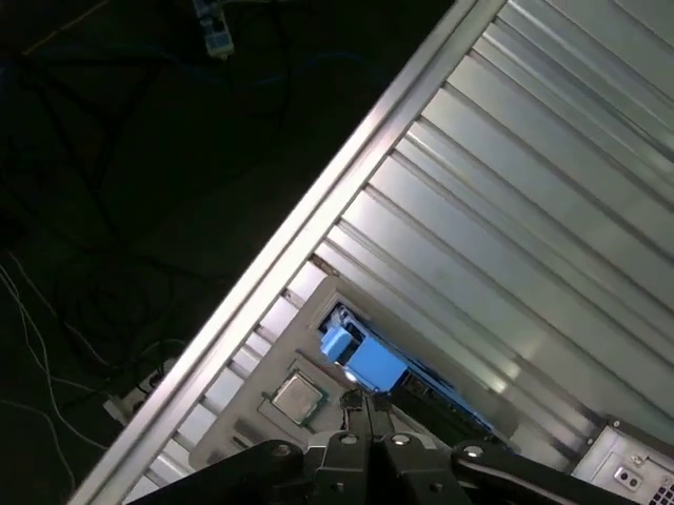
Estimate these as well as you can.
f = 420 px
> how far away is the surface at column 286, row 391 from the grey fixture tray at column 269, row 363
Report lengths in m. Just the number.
0.029
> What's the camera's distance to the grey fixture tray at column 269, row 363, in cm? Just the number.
36.1
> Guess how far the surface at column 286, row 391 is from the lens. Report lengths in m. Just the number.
0.350
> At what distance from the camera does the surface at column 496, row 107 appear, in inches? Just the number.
15.1
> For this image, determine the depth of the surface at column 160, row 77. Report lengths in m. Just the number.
1.191
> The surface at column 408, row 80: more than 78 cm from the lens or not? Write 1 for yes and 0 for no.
0
